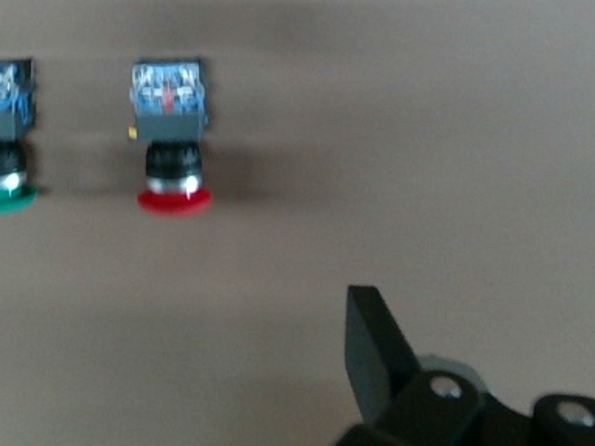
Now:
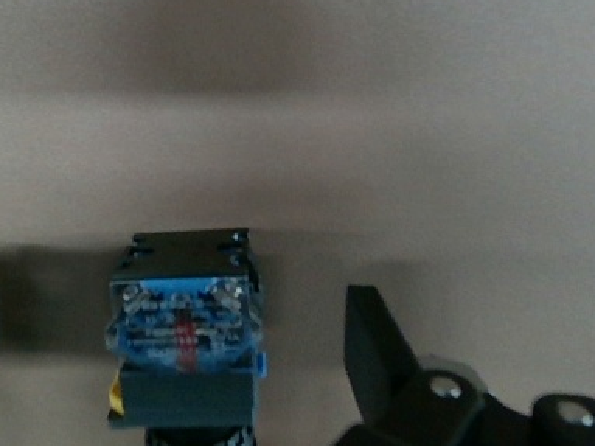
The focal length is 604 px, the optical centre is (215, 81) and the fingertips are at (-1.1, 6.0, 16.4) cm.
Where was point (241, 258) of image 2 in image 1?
[196, 60]
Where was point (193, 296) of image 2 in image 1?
[171, 74]
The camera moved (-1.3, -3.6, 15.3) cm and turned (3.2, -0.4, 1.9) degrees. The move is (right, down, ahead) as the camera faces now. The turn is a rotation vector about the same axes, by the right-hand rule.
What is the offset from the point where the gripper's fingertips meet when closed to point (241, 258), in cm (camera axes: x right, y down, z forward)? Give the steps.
Match in image 1: (196, 60)
Lens distortion: small
With the camera's turn undone = (196, 60) rotated by (-3.2, 0.4, -1.9) degrees = (200, 94)
Disparity in y = 94 - 258 = -164 px
Pixels from centre = 94 - 81 = 13 px
Depth = (focal length · move down - pixels from centre · move ahead) / disparity = (604 · (-3.6) - 13 · 15.3) / (-164) = (-2174.4 - 198.9) / (-164) = -2373.3 / (-164) = 14.5 cm
Right of the camera = (x - centre x) · depth / focal length = (241 - 215) · 14.5 / 604 = 0.6 cm
Down from the camera = (y - centre y) · depth / focal length = (258 - 81) · 14.5 / 604 = 4.2 cm
From the fingertips = (right, down, depth) - fingertips = (0.6, 4.2, 14.5) - (-1.1, 6.0, 16.4) = (1.7, -1.8, -1.9) cm
If I closed now, would that point be between the fingertips? no
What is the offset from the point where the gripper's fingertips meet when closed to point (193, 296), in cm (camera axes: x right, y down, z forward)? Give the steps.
Match in image 1: (171, 74)
Lens distortion: small
With the camera's turn undone = (171, 74) rotated by (-3.2, 0.4, -1.9) degrees = (176, 109)
Disparity in y = 109 - 296 = -187 px
Pixels from centre = 109 - 81 = 28 px
Depth = (focal length · move down - pixels from centre · move ahead) / disparity = (604 · (-3.6) - 28 · 15.3) / (-187) = (-2174.4 - 428.4) / (-187) = -2602.8 / (-187) = 13.9 cm
Right of the camera = (x - centre x) · depth / focal length = (193 - 215) · 13.9 / 604 = -0.5 cm
Down from the camera = (y - centre y) · depth / focal length = (296 - 81) · 13.9 / 604 = 4.9 cm
From the fingertips = (right, down, depth) - fingertips = (-0.5, 4.9, 13.9) - (-1.1, 6.0, 16.4) = (0.6, -1.1, -2.5) cm
If I closed now, would that point be between the fingertips? maybe
